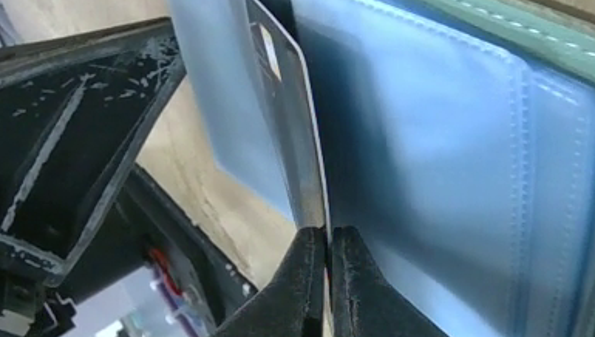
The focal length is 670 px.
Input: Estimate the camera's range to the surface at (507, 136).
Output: 4.1 in
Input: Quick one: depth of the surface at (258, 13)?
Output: 5.9 in
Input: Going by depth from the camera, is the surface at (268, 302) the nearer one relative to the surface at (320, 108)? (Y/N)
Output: Y
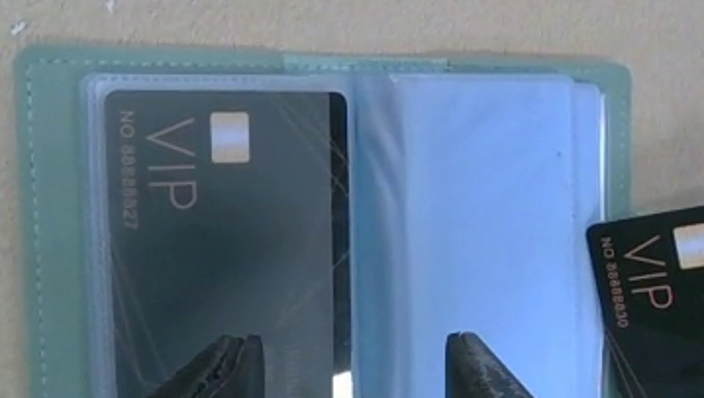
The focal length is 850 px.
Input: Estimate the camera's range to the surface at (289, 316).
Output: 7.6 in
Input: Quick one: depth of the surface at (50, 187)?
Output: 7.0 in
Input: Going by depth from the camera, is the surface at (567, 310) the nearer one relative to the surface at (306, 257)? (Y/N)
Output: N
